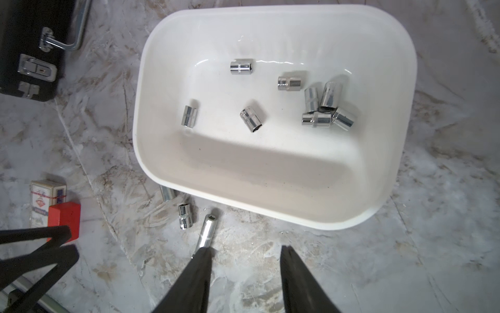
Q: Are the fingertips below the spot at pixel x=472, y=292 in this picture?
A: No.
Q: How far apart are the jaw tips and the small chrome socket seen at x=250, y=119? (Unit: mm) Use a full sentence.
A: Right now, the small chrome socket seen at x=250, y=119 is 145 millimeters from the gripper tips.
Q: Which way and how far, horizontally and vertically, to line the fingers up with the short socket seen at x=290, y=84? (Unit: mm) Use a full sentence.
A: In the wrist camera view, aligning the jaws with the short socket seen at x=290, y=84 takes a move of 50 millimeters right and 66 millimeters up.
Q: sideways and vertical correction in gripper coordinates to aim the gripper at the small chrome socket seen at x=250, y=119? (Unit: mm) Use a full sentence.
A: It's 3 millimeters right and 31 millimeters up in the gripper's frame.
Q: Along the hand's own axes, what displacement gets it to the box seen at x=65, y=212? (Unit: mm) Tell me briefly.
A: It's 304 millimeters left, 122 millimeters down and 157 millimeters forward.
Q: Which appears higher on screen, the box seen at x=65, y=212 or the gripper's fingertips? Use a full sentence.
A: The box seen at x=65, y=212 is higher in the picture.
